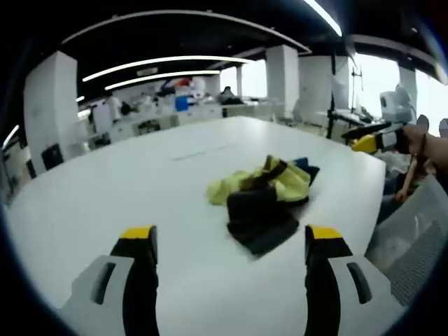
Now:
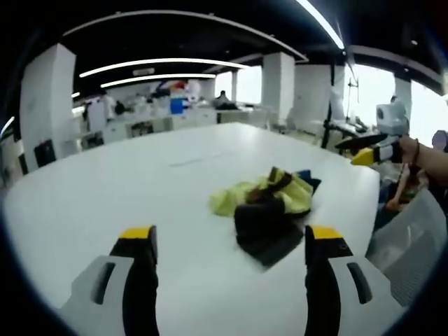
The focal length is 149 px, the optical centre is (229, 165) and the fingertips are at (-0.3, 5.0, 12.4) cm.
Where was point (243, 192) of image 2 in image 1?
[238, 180]
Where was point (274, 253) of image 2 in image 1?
[266, 241]
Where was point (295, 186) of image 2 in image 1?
[290, 174]
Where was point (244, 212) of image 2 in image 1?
[237, 200]
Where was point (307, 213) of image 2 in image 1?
[305, 202]
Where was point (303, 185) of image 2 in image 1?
[299, 173]
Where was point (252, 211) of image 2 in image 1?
[245, 199]
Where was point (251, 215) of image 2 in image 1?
[244, 203]
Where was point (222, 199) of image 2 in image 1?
[218, 188]
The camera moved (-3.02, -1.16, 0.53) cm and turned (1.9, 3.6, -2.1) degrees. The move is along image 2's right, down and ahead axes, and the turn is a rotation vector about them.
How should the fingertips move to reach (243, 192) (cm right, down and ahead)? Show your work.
In image 1: (238, 180)
Lens distortion: small
With the camera's turn undone = (238, 180) rotated by (-1.9, -3.6, 2.1) degrees = (228, 185)
Disparity in x = 228 − 243 = -15 px
Pixels from centre = 228 − 229 = -1 px
Depth = (focal length × move right − pixels from centre × move ahead) ÷ disparity = (149 × (-3.02) − (-1) × 0.53) ÷ (-15) = (-449.98 − (-0.53)) ÷ (-15) = -449.45 ÷ (-15) = 30.0 cm
Right of the camera ≈ 2.9 cm
Down from the camera ≈ 5.6 cm
Offset = (right, down, depth) − fingertips = (2.9, 5.6, 30.0) − (-0.3, 5.0, 12.4) = (3.2, 0.6, 17.6) cm
Would the fingertips close on that exact spot? no
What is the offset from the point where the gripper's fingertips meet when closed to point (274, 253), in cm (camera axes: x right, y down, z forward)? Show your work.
In image 1: (266, 241)
Lens distortion: too large to triangulate
Estimated depth ≈ 19.0 cm
Right of the camera ≈ 6.7 cm
Down from the camera ≈ 13.4 cm
Offset = (right, down, depth) − fingertips = (6.7, 13.4, 19.0) − (-0.3, 5.0, 12.4) = (7.0, 8.4, 6.6) cm
Would the fingertips close on that exact spot? no
